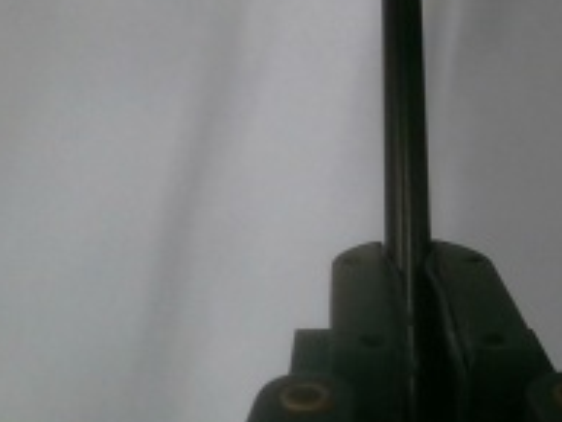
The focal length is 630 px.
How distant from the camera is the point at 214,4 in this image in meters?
0.199

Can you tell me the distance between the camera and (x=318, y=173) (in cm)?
18.2

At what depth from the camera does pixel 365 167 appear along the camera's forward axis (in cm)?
18.3

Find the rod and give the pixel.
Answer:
(400,82)

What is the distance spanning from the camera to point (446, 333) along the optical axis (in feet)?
0.272

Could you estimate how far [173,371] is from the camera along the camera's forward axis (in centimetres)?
16.2

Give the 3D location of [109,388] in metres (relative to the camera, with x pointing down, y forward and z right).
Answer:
(0.045, 0.160, -0.043)

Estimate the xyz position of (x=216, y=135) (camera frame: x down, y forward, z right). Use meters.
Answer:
(-0.021, 0.185, -0.018)

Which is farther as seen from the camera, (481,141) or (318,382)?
(481,141)

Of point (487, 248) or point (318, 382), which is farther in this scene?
point (487, 248)

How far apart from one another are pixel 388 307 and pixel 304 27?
13.1cm

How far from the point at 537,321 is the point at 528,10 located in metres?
0.103

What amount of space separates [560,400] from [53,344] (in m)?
0.132

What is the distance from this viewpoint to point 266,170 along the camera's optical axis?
18.2 centimetres

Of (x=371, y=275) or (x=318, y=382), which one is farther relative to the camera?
(x=371, y=275)

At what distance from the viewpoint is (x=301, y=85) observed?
0.191m

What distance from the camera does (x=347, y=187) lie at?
18.1 cm

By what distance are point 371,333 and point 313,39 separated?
134mm
